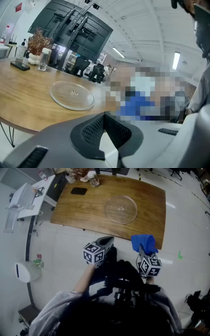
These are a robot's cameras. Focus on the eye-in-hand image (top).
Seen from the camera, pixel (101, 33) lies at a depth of 0.797 meters.
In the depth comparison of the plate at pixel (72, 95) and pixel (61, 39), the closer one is the plate at pixel (72, 95).
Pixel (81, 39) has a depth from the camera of 0.709 meters.
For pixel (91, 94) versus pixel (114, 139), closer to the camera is pixel (114, 139).
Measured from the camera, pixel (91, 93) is 0.420 meters away.
